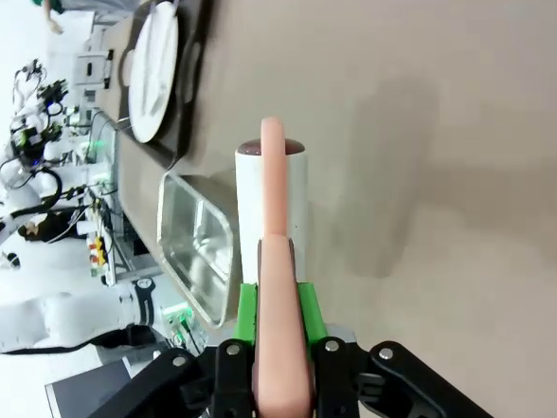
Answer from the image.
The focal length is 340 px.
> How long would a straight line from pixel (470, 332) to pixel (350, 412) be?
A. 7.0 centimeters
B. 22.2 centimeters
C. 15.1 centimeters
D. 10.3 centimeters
C.
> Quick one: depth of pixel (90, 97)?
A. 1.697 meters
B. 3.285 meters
B.
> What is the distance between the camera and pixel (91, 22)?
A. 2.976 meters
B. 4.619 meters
A.
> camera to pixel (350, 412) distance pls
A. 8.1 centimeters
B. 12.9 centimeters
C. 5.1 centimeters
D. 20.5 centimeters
A.
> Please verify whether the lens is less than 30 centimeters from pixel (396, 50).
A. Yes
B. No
A.
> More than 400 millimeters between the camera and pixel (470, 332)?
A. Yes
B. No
B.
